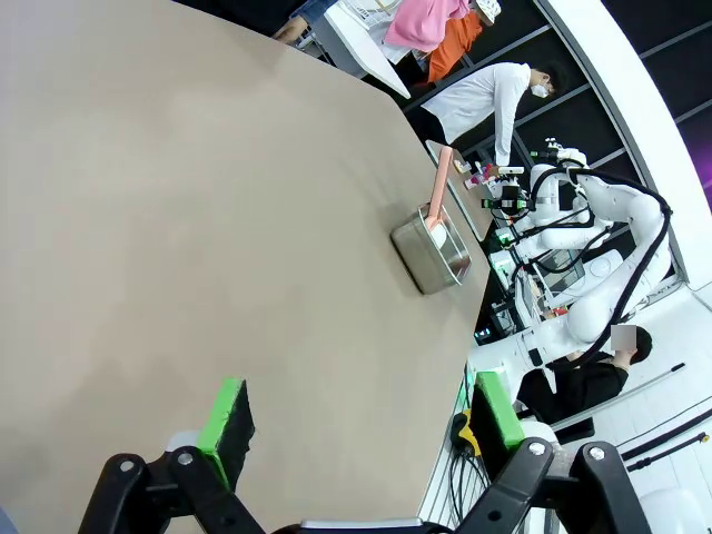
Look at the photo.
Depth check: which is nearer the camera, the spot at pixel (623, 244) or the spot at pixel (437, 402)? The spot at pixel (437, 402).
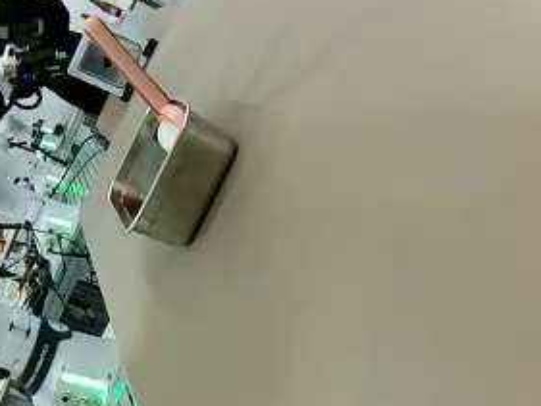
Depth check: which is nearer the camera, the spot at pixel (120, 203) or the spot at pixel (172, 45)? The spot at pixel (120, 203).
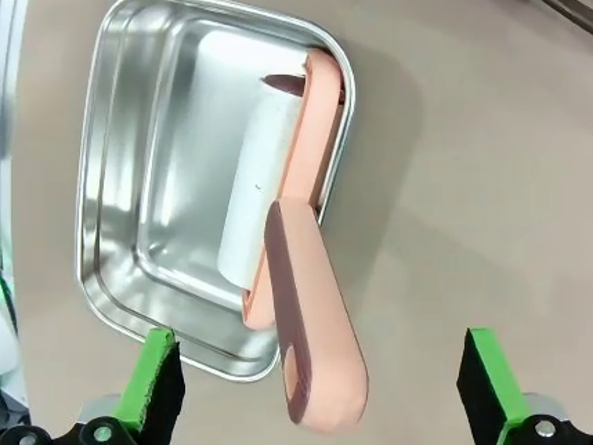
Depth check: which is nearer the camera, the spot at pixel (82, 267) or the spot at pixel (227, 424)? The spot at pixel (82, 267).
